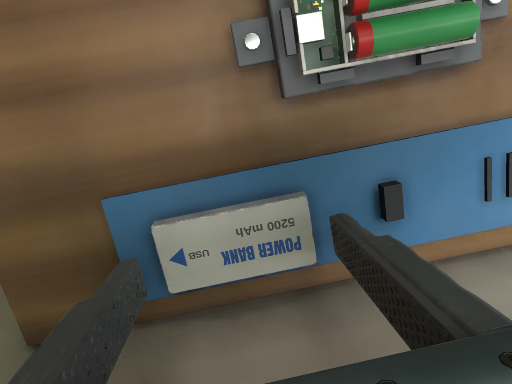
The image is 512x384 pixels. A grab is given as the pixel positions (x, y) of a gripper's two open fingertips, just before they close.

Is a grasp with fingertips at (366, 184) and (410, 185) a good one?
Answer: Yes

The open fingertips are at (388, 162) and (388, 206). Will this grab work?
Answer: No

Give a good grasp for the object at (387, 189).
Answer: [[362, 204], [414, 194]]

